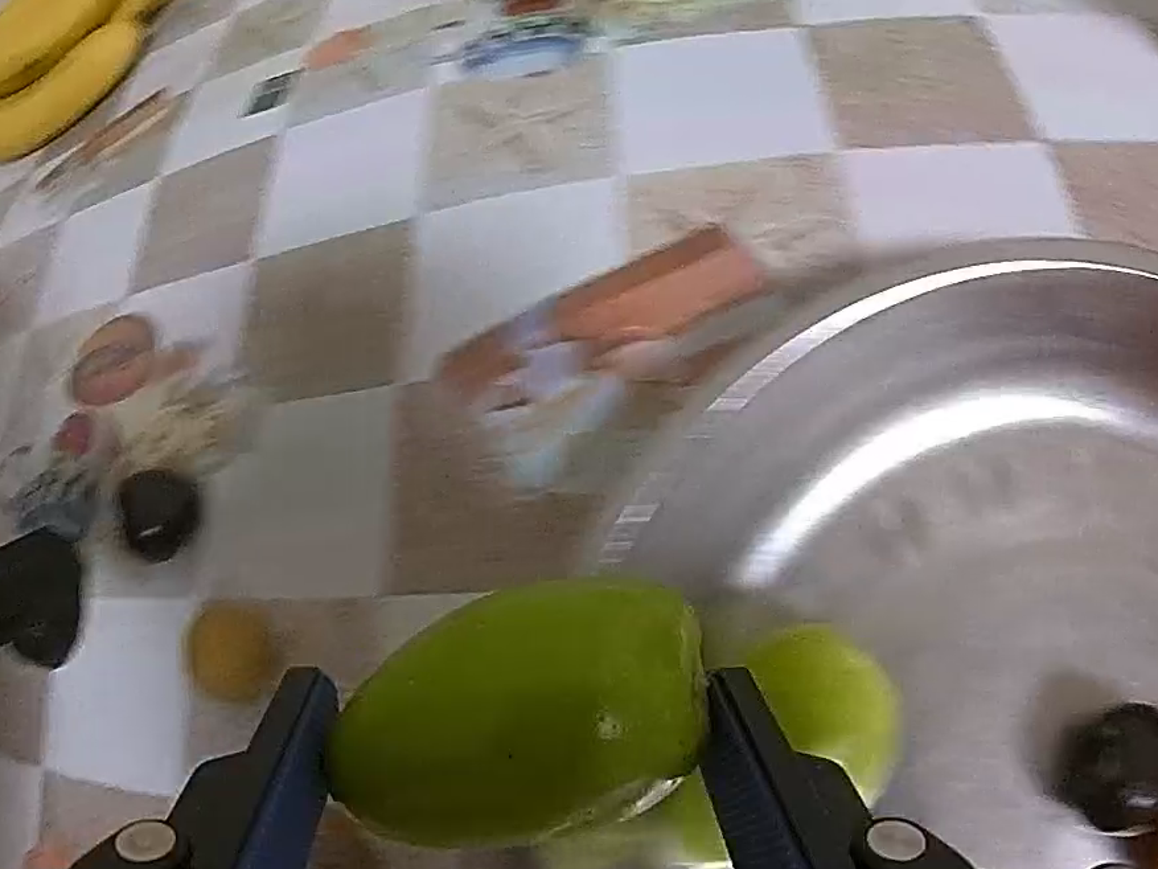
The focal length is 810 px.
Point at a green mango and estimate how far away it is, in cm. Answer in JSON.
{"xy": [540, 712], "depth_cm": 9.7}
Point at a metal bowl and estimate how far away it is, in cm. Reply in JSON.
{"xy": [1068, 479], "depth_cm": 15.6}
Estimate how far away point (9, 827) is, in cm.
22.8
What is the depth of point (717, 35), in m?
0.24
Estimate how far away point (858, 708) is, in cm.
13.3
